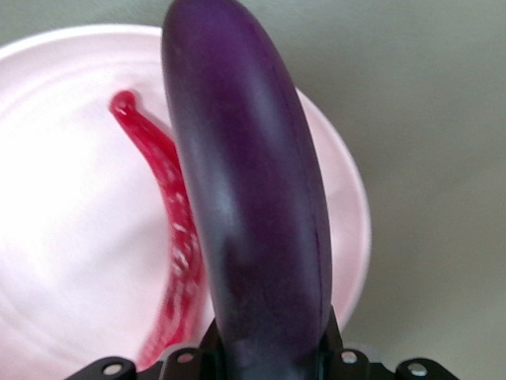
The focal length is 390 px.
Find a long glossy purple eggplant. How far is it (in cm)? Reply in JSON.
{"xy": [247, 152], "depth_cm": 9.6}
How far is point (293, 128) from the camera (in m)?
0.102
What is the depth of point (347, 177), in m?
0.171
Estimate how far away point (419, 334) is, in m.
0.242
